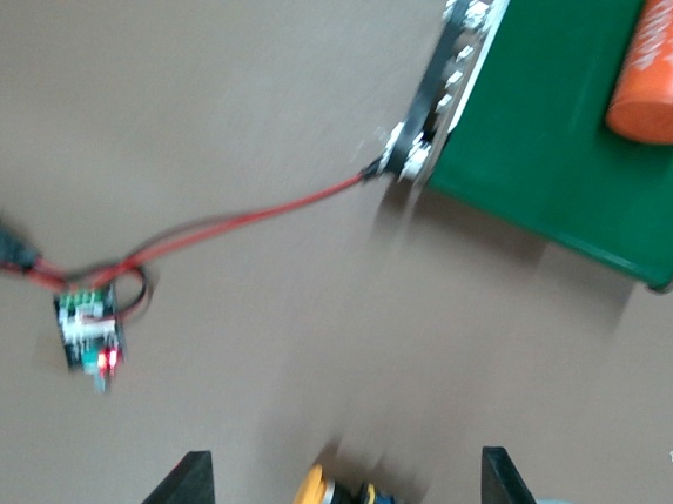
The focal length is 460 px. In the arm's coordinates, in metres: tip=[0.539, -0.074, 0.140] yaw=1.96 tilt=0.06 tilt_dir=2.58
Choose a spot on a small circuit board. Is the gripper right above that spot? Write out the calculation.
Small circuit board: at (89, 326)
Spot straight below the gripper: (355, 365)
Offset right in the picture ≈ -0.171 m
Offset up in the picture ≈ 0.033 m
Picture right, in the arm's axes = (cos(yaw), sin(yaw)) = (cos(1.96), sin(1.96)) = (-0.379, 0.925)
Picture up, in the arm's axes = (-sin(yaw), cos(yaw)) = (-0.925, -0.379)
Move = offset right · picture right + offset up · picture up = -0.171 · (-0.379, 0.925) + 0.033 · (-0.925, -0.379) = (0.034, -0.171) m
Goal = tip + move = (0.539, -0.074) + (0.034, -0.171) = (0.573, -0.245) m
Distance to move = √(0.034² + (-0.171)²) = 0.174 m
Lined up (within 0.02 m)? 0.174 ≥ 0.02, so no
